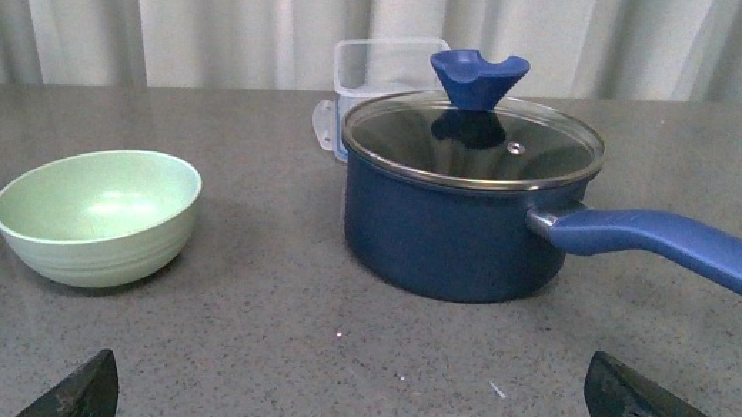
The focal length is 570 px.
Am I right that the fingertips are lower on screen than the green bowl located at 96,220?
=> yes
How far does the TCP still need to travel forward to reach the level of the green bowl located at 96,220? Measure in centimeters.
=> 31.2cm
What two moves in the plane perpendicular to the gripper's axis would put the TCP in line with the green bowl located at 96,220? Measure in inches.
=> left: 6.4in; down: 5.5in
